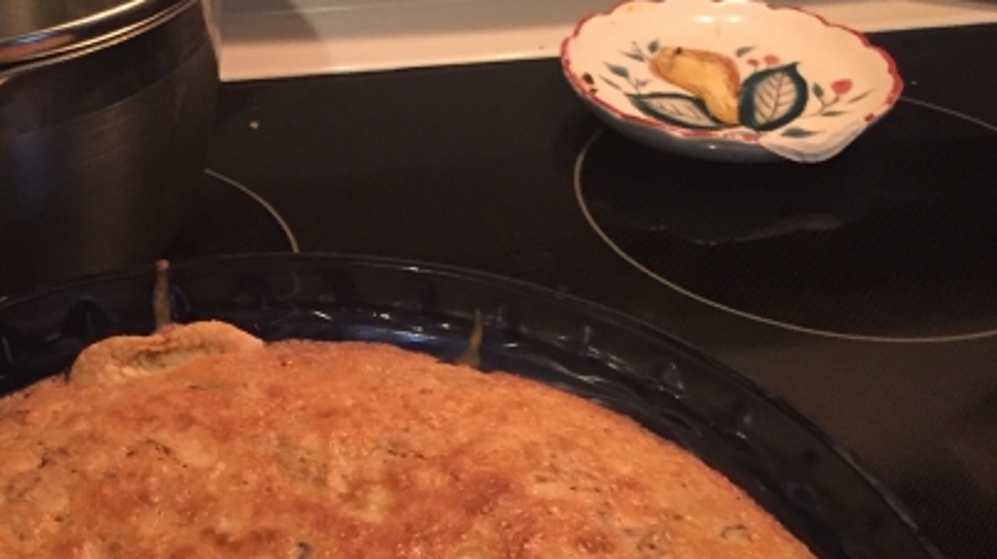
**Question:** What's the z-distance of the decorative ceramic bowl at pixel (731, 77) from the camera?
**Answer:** 28.5 inches

